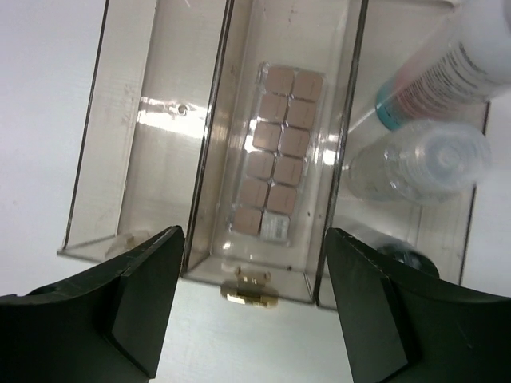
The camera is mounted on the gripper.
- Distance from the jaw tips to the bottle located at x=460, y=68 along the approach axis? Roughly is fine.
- 5 cm
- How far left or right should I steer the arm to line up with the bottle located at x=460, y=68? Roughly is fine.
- right by 9 cm
